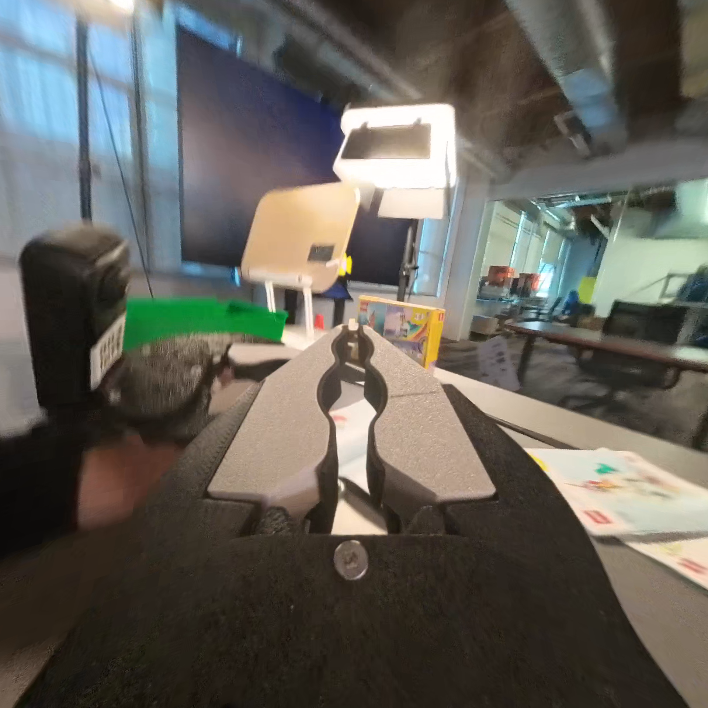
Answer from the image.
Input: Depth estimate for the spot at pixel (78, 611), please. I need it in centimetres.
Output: 15.4 cm
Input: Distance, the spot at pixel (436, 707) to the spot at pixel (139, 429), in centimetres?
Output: 17.0 cm
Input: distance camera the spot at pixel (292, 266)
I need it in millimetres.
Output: 692 mm
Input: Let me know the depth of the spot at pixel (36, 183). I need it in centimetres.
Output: 204.4 cm
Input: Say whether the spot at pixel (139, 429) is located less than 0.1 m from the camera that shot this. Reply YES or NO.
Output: NO
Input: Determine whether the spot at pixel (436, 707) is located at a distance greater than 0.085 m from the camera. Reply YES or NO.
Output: NO
